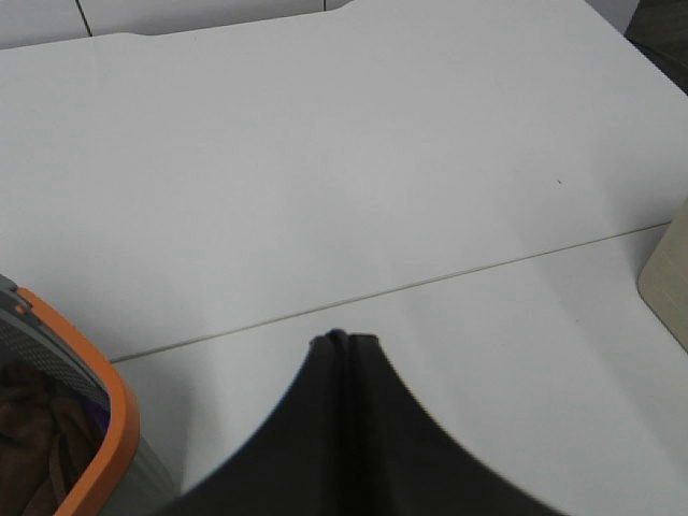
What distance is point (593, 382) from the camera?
20.38 inches

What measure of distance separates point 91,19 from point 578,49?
0.793 meters

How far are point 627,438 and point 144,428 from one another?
0.440 metres

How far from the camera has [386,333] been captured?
0.551 meters

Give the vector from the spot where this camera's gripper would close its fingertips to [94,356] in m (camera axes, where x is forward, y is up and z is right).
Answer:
(0.209, -0.043, -0.153)

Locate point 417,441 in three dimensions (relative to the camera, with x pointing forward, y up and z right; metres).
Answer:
(0.076, -0.029, 0.011)

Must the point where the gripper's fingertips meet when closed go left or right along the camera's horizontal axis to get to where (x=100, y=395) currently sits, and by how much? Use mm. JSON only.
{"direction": "left", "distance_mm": 182}

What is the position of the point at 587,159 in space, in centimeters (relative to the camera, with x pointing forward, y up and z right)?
(70.9, 10.0, 32.5)

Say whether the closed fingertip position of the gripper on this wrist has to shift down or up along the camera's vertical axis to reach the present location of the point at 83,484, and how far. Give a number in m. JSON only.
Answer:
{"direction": "down", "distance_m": 0.101}

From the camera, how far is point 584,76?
2.694 feet

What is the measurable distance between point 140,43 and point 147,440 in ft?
2.179

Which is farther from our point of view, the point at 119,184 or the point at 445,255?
the point at 119,184

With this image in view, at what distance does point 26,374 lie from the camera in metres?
0.478

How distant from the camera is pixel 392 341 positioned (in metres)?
0.546

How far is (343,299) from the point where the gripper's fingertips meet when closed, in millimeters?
458

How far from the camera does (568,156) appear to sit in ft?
2.336

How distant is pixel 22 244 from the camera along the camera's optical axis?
2.056 ft

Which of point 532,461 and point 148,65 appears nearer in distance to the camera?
point 532,461

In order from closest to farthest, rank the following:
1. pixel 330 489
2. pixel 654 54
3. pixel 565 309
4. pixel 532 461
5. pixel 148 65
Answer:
pixel 330 489 → pixel 532 461 → pixel 565 309 → pixel 148 65 → pixel 654 54

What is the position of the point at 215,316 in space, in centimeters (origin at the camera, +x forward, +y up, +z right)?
(56.6, -8.7, -13.5)

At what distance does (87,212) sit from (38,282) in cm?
10.5

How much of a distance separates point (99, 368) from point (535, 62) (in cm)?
77.4

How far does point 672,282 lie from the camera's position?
1.724 ft

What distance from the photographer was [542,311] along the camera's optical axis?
0.566 m

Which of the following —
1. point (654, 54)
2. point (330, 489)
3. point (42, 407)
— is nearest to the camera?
point (330, 489)

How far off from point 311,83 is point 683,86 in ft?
5.929
